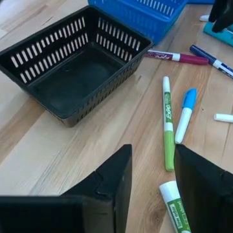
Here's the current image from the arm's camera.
Prompt: Is my end effector aligned on the green marker near 167,123 inside 2 centimetres?
Response: no

Prompt: Say the depth of the green marker near 167,123. Answer in a sentence.
Response: From the viewpoint of this photo, the green marker near 167,123 is 25.7 centimetres away.

